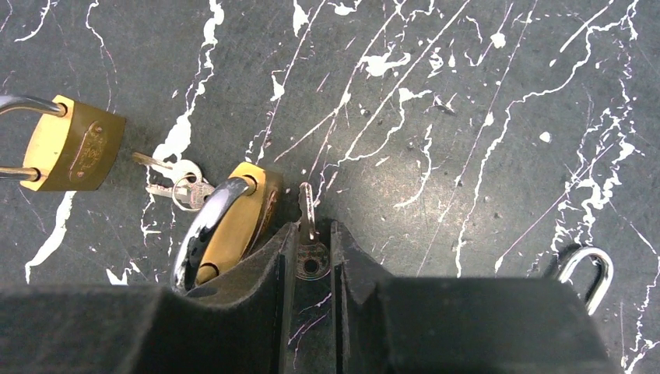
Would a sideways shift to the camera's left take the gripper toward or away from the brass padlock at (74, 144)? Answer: toward
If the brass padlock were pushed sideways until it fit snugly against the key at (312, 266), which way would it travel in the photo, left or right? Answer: right
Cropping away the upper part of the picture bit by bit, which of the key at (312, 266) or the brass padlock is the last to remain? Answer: the key
